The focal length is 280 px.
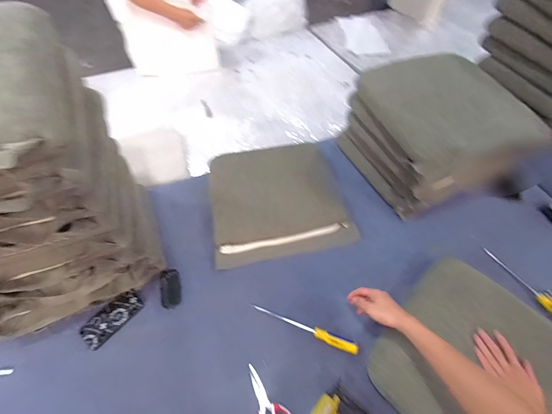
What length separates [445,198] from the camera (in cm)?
105.9

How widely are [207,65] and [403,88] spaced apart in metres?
1.370

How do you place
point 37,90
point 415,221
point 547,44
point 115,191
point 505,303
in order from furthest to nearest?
point 547,44, point 415,221, point 505,303, point 115,191, point 37,90

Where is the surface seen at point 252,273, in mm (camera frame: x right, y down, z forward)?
(-68, 195, 832)

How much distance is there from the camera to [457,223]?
1105 millimetres

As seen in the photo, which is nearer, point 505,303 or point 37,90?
point 37,90

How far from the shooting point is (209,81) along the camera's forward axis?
1.686 meters

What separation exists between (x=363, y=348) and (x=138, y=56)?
1.912 meters

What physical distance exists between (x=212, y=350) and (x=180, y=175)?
0.745 m

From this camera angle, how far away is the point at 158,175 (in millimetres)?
1198

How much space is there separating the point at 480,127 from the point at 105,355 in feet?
4.295

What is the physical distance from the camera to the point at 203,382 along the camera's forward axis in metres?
0.721

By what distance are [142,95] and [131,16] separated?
1.385 ft

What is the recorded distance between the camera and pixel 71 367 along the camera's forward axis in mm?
724

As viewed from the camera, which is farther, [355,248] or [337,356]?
[355,248]

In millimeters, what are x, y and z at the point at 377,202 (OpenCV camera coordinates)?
(359, -17, 1007)

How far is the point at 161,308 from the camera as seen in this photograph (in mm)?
801

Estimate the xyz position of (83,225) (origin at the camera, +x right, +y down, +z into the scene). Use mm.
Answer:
(-386, 37, 569)

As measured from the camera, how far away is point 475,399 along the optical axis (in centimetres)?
50.5

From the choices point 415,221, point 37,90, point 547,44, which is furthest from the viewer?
point 547,44

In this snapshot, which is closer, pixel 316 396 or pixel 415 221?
pixel 316 396

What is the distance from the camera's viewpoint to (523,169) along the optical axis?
42.61 inches

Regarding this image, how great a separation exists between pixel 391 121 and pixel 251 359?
0.769 m
